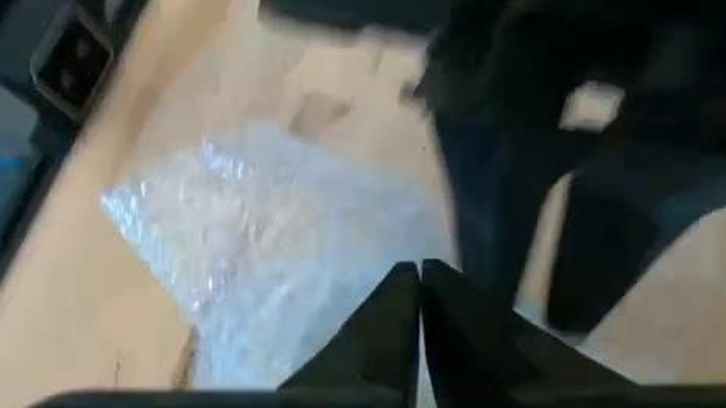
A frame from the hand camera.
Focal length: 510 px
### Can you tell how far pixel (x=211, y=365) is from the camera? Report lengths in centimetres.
24.1

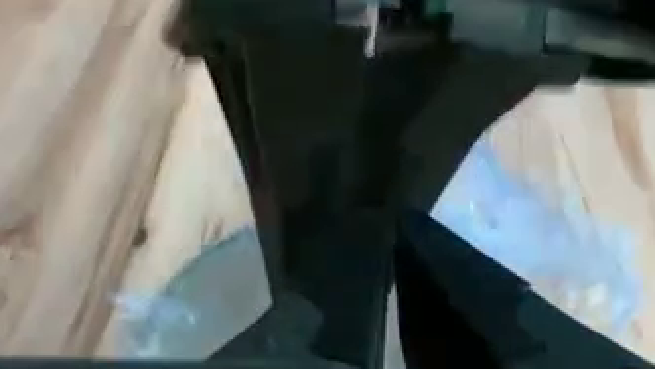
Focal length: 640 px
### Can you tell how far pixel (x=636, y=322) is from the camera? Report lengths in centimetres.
27.5

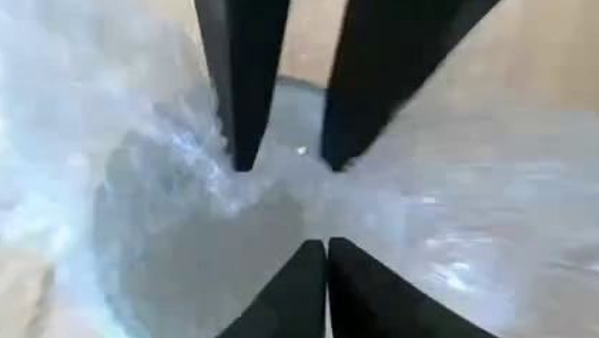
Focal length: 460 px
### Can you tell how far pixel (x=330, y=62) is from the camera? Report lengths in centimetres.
22.8

